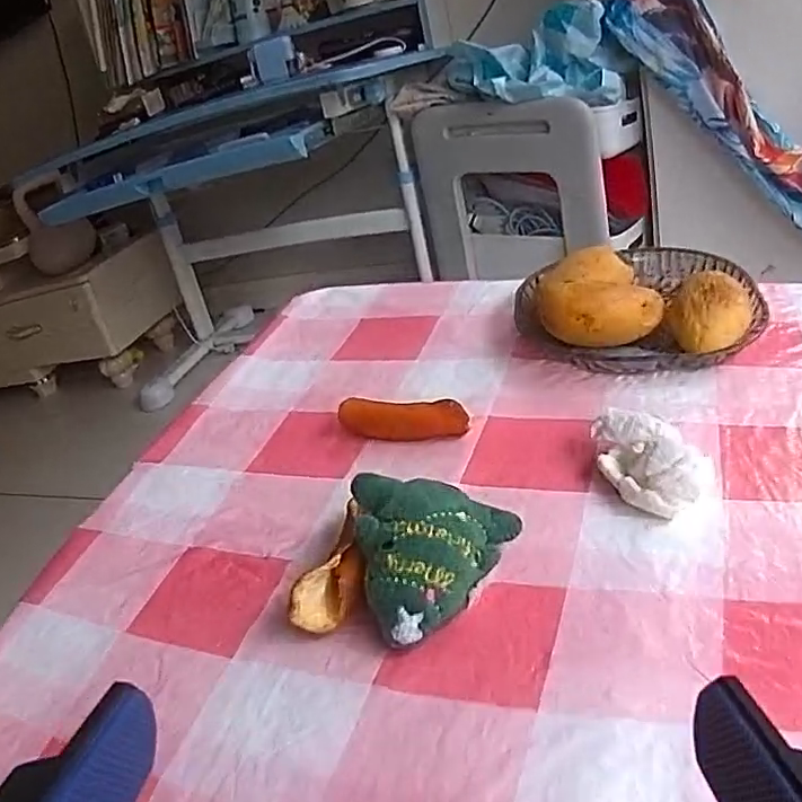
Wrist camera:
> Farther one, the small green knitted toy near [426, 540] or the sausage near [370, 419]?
The sausage.
